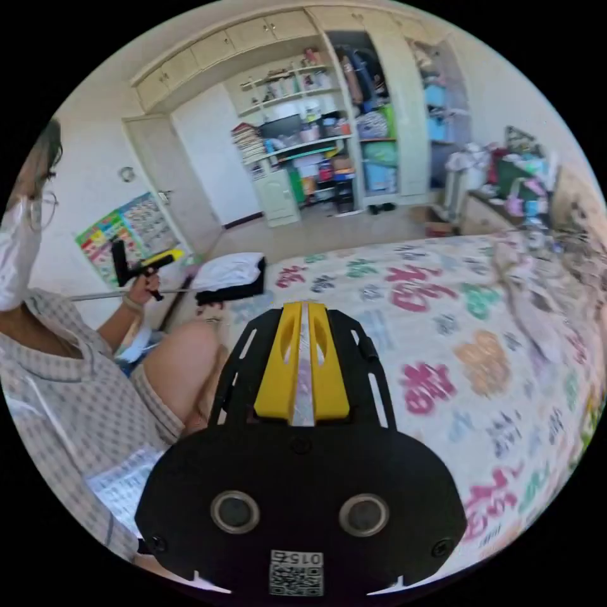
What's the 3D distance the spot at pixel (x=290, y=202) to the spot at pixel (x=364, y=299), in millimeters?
1978 millimeters
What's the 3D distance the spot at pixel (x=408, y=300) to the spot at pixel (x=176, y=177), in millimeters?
2876 millimeters
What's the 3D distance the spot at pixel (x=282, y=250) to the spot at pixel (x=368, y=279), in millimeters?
1379 millimeters
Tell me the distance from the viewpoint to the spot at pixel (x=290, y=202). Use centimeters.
198 centimeters
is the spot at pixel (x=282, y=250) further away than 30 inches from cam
Yes
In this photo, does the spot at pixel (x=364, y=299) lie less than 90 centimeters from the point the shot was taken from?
Yes
